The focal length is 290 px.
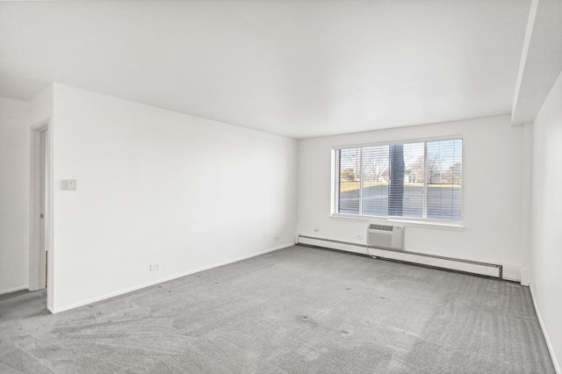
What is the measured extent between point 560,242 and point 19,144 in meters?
5.93

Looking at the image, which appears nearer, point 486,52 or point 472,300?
point 486,52

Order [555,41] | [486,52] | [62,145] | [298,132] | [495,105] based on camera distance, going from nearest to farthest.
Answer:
[555,41] → [486,52] → [62,145] → [495,105] → [298,132]

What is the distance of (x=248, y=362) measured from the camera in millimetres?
2342

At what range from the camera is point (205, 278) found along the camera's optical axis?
14.3ft

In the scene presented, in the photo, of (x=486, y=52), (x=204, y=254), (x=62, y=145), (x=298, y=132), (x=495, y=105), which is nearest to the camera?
(x=486, y=52)

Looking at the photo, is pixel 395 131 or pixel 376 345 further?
pixel 395 131

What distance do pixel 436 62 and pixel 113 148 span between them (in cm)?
373

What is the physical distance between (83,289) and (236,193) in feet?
8.92

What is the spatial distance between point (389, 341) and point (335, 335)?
495mm

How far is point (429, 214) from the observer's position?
5309 millimetres

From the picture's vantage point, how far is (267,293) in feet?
12.5

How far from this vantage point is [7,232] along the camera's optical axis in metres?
3.76

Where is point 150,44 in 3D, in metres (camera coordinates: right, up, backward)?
(-1.02, 1.12, -2.27)

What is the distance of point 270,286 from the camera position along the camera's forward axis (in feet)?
13.4

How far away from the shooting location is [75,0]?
5.65ft

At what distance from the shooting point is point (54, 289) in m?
3.17

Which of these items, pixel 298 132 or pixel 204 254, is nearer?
pixel 204 254

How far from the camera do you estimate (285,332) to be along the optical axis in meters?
2.81

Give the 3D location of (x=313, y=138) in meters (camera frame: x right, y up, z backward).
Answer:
(0.74, 1.13, -6.71)

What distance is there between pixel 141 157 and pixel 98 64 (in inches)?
59.2

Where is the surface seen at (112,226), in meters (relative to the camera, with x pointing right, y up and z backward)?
(-2.13, -0.51, -3.67)

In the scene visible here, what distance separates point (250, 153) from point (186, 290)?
2823mm
